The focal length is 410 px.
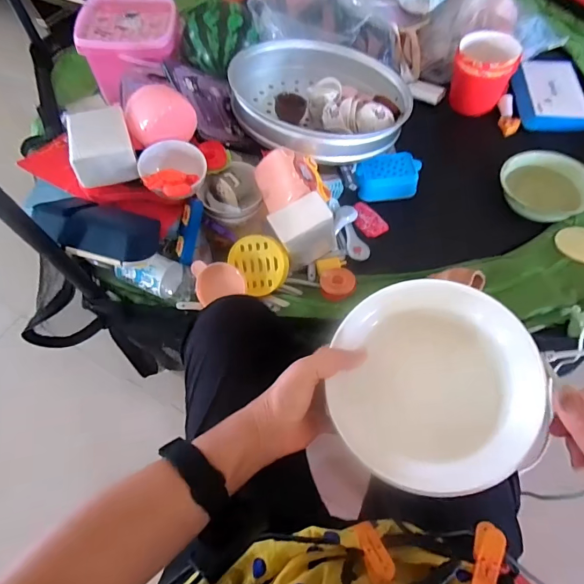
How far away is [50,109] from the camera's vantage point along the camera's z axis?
0.969m

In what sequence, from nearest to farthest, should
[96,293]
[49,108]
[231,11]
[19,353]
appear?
[96,293] → [231,11] → [49,108] → [19,353]

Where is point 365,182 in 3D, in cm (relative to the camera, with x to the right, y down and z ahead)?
(14.7, -21.9, 81.0)

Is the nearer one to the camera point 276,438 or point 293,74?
point 276,438

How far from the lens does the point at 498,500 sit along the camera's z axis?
460 mm

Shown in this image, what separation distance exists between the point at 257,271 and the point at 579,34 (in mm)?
1111

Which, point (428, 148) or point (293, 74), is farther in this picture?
point (428, 148)

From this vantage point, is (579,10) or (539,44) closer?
(539,44)

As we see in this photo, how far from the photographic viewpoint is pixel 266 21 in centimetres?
87.8

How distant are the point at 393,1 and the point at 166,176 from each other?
841 millimetres

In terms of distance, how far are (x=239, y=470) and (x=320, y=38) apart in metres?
0.902

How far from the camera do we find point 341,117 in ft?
2.481

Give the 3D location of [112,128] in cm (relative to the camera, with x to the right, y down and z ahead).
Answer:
(-28.6, -26.0, 65.0)

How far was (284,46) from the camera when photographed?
838mm

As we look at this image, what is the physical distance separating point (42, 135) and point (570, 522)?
1.221m

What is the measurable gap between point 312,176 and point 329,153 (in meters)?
0.082

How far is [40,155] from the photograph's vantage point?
72.0 cm

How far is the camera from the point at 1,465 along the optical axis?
1.356 metres

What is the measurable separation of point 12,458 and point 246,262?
4.184ft

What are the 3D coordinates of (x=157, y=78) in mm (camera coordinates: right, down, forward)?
(-274, -434, 830)

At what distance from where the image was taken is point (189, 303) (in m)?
0.676

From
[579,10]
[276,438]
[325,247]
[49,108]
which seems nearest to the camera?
[276,438]

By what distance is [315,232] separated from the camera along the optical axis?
0.637 metres
